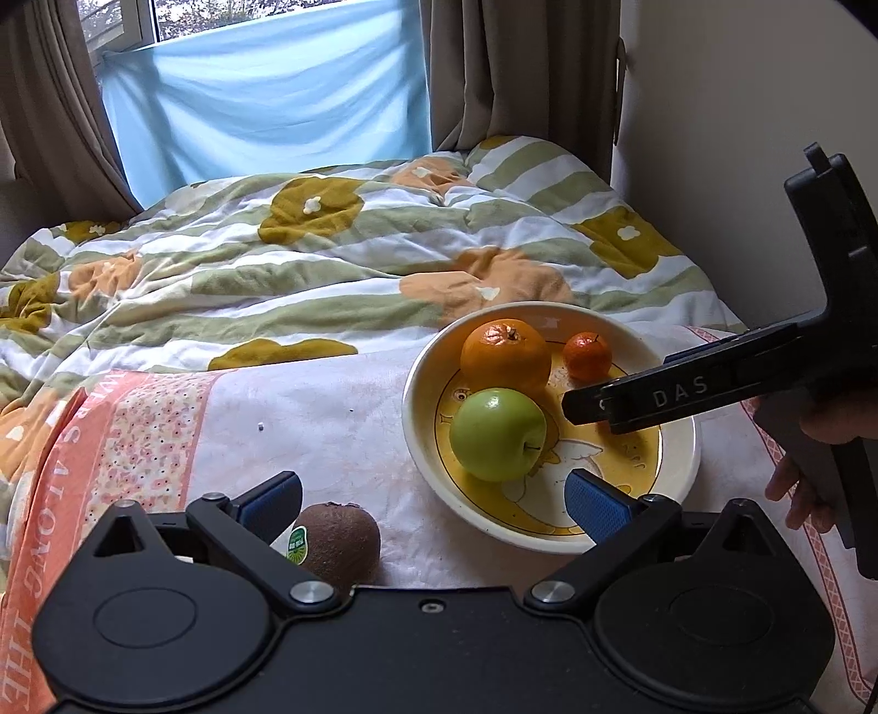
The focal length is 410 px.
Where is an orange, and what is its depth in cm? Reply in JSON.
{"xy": [504, 353], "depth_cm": 25.1}
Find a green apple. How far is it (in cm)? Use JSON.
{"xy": [498, 430], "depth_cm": 21.3}
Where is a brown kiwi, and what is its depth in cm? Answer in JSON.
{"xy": [343, 536], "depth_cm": 19.1}
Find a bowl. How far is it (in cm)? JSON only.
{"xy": [657, 459], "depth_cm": 24.2}
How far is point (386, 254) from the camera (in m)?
0.72
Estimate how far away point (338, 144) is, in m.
1.20
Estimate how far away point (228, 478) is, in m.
0.26
